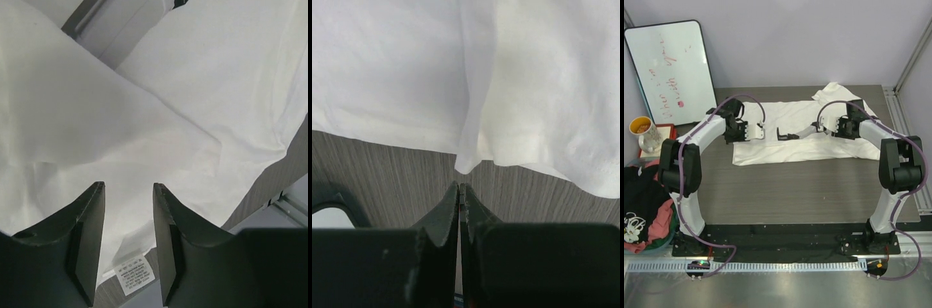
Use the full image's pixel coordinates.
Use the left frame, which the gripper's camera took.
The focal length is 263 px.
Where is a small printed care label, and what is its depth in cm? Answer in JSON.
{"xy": [134, 274], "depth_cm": 22.0}
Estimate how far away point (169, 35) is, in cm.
15.6
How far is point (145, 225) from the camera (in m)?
0.245
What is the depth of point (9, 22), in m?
0.112
